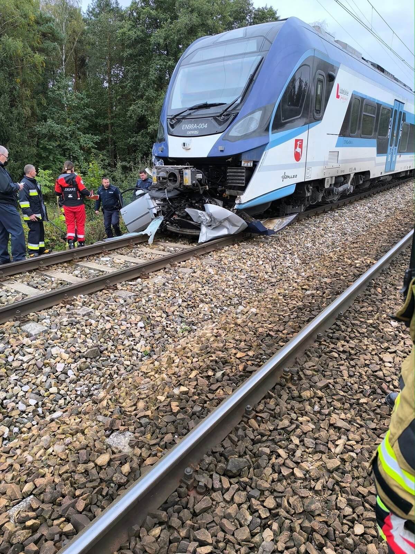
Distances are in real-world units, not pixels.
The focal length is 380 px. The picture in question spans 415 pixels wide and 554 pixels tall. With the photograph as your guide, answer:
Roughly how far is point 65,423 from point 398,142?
1453 cm

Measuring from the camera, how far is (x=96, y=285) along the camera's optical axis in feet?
16.2

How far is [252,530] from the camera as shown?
198 cm

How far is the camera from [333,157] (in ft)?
28.8

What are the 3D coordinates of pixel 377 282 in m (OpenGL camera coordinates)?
(2.34, -0.07, -5.20)

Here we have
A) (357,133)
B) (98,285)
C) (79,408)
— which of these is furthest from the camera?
(357,133)

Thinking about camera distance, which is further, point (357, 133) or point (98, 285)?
point (357, 133)

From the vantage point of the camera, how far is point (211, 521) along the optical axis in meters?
2.02

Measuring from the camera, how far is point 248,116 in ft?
21.2

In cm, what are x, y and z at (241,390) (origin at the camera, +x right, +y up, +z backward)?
(25, -84, -279)

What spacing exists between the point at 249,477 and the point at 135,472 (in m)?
0.70

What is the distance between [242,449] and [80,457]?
1049 millimetres

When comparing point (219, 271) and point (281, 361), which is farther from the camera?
point (219, 271)

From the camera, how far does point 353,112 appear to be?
943 centimetres

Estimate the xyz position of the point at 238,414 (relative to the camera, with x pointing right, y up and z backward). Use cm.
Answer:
(22, -98, -269)

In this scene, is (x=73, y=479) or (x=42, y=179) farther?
(x=42, y=179)

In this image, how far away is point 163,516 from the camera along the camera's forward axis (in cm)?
200

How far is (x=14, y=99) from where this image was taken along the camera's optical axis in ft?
73.5

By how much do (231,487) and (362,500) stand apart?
731 mm

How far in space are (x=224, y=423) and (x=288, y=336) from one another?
148 cm

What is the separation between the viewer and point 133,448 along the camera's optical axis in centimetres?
252

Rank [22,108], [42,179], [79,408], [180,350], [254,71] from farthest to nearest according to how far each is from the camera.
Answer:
[22,108], [42,179], [254,71], [180,350], [79,408]

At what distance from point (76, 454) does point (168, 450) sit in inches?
24.6
